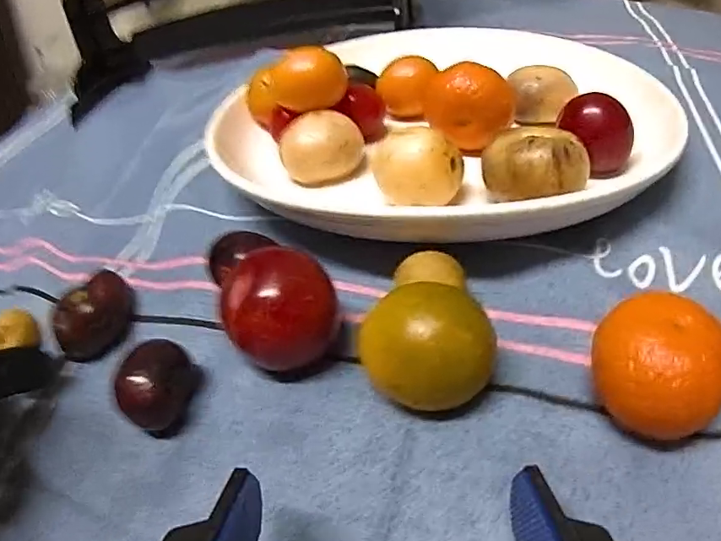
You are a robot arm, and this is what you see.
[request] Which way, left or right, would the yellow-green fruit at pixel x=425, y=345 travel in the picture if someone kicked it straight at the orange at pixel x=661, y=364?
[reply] Right
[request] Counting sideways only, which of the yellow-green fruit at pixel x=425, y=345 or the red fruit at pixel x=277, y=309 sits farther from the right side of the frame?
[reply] The red fruit
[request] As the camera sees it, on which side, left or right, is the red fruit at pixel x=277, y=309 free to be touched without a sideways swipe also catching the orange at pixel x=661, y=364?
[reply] Left
